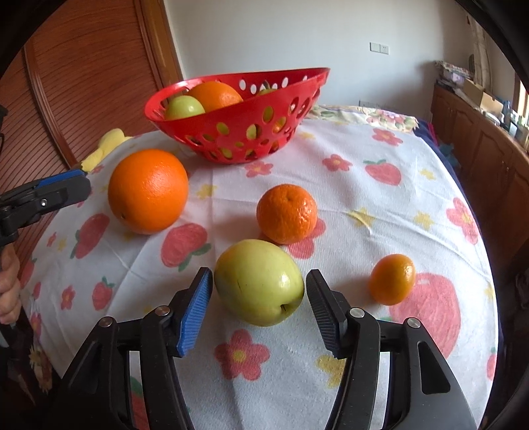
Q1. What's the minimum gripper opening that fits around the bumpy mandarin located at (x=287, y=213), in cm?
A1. 4.6 cm.

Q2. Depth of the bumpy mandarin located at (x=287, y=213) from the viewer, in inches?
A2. 5.4 in.

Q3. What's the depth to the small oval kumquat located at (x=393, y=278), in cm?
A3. 10.1 cm.

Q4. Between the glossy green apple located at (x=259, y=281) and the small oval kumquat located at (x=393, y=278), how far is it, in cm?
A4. 8.2 cm.

